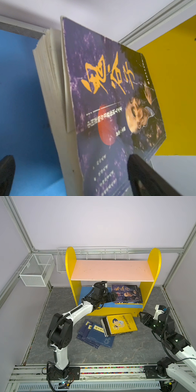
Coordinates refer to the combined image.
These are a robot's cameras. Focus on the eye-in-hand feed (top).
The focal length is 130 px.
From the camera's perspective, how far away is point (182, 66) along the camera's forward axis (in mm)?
249

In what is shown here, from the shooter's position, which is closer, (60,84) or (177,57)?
(60,84)

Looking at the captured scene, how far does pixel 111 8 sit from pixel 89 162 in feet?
1.528

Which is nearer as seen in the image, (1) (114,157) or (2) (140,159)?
(2) (140,159)

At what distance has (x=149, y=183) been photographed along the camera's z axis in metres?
0.081

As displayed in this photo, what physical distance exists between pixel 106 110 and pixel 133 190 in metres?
0.056

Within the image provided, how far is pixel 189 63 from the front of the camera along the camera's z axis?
0.801 feet

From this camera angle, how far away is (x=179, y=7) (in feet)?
1.696

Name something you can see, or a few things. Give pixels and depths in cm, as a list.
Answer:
- dark purple book [110, 96]: 13.5 cm

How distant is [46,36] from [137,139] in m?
0.142

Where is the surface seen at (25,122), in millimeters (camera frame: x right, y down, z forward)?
(-72, 23, 115)

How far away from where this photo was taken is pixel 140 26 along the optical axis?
58.7 centimetres

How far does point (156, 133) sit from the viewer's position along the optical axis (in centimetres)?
22.4

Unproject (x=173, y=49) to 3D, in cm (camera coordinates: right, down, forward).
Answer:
(12.6, -7.9, 25.4)

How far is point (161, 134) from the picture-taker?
245 mm

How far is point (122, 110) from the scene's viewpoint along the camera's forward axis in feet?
0.491

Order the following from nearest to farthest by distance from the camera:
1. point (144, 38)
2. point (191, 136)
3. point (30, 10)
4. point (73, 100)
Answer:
point (73, 100) → point (191, 136) → point (30, 10) → point (144, 38)
